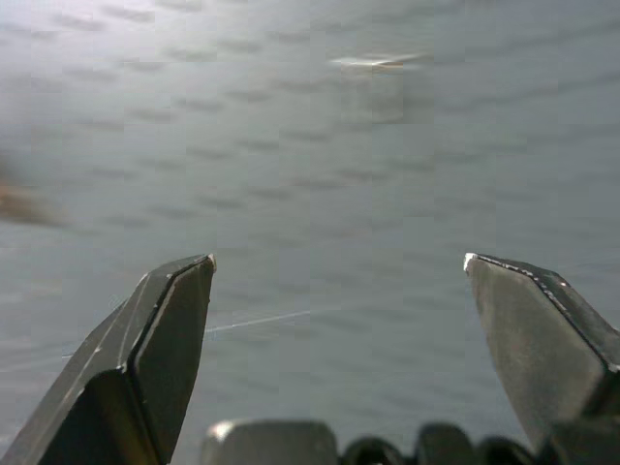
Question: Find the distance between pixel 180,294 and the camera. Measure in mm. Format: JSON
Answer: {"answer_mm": 80}

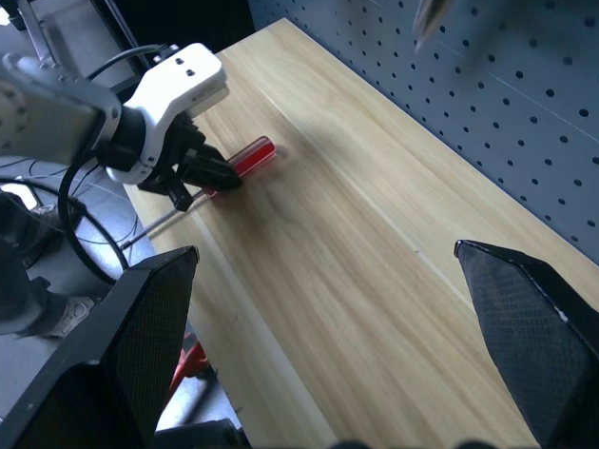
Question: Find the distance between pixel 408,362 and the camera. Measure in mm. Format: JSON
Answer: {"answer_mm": 275}

